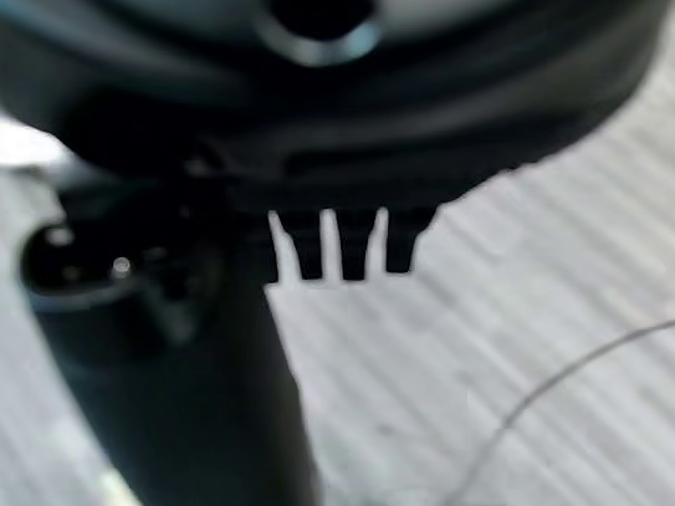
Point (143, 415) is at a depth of 6.1 cm.
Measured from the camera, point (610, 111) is 6.9 cm away.
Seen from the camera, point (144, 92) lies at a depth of 4.5 cm.
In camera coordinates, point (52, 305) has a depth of 5.1 cm.
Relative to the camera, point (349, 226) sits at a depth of 11.2 cm.
